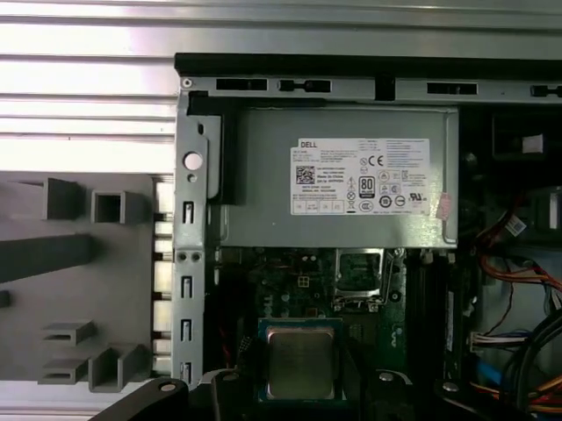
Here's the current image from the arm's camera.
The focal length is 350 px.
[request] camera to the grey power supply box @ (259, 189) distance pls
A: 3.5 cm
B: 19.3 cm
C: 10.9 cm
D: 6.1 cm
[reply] B
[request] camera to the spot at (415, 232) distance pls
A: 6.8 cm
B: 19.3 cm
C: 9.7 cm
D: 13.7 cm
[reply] B
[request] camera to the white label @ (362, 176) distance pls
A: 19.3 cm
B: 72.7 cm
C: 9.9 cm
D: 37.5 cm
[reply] A
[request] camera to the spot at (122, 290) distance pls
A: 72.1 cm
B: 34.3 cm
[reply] B
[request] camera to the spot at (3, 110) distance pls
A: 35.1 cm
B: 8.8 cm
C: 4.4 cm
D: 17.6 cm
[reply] A
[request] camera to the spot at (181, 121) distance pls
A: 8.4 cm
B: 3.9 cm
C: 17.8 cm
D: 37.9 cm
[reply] C
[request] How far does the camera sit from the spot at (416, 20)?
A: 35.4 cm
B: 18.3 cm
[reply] A
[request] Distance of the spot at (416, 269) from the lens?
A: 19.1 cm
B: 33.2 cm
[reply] B
